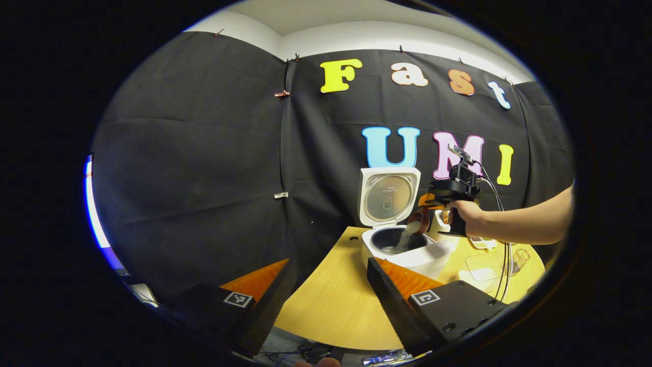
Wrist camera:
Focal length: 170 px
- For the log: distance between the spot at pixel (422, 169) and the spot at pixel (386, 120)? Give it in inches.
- 14.8 in.
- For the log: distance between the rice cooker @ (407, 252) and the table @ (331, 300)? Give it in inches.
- 11.0 in.
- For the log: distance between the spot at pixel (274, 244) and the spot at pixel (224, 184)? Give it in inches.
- 20.6 in.
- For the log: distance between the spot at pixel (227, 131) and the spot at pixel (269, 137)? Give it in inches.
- 11.2 in.
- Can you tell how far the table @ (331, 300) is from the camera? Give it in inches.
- 15.1 in.
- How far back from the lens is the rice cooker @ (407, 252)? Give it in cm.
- 38.2 cm.
